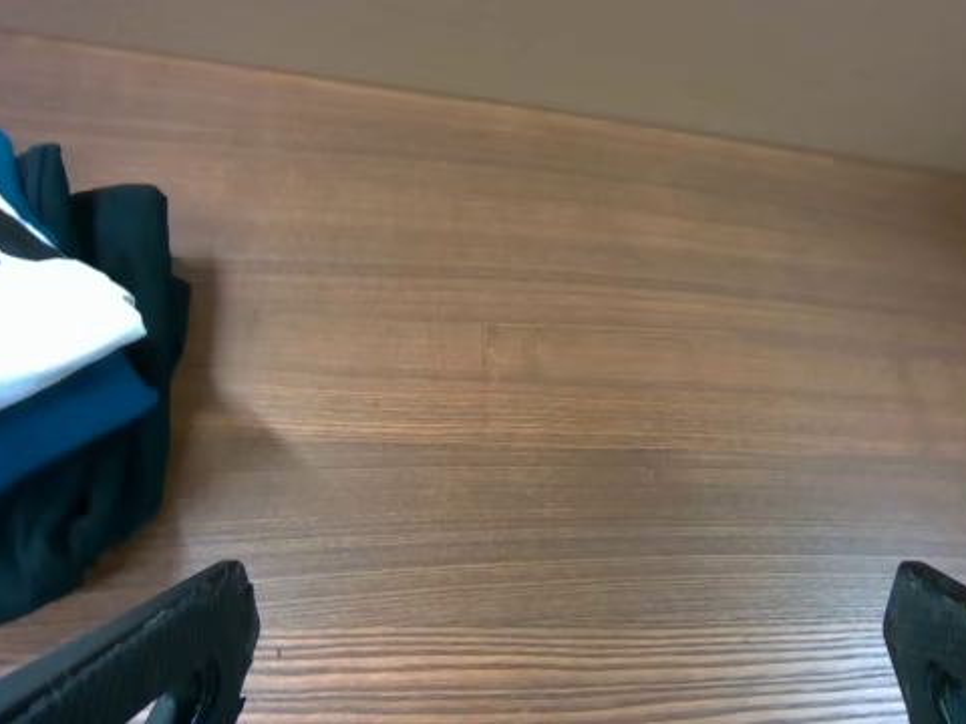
The white cloth at (33, 318) lies to the gripper's left.
Measured along the approach axis, the fingertips are short of the white cloth at (33, 318) by 18.9 cm.
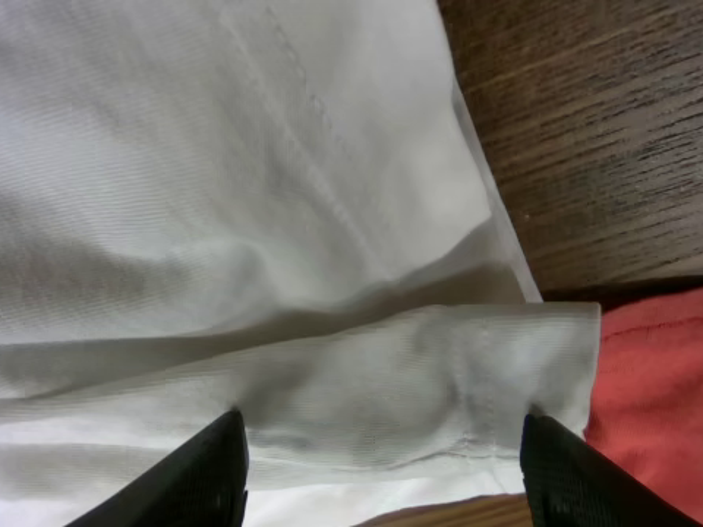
The white cloth at (216, 195) lies to the gripper's left.
Measured along the approach axis, the fingertips are short of the white cloth at (216, 195) by 0.7 cm.
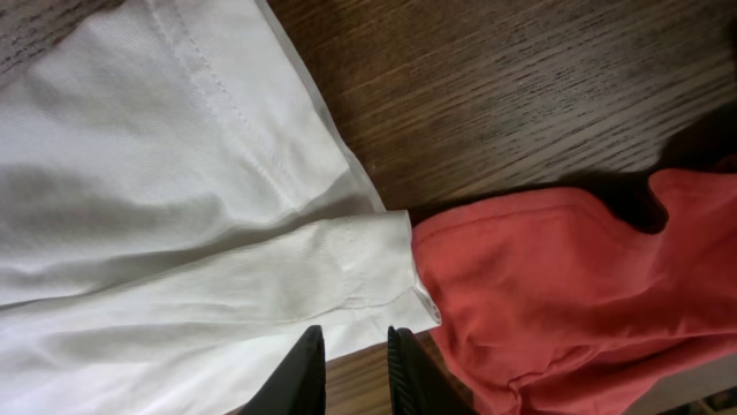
The red garment at (587, 304) lies to the gripper's right.
Measured along the approach axis, the fingertips are short of the red garment at (587, 304) by 8.1 cm.
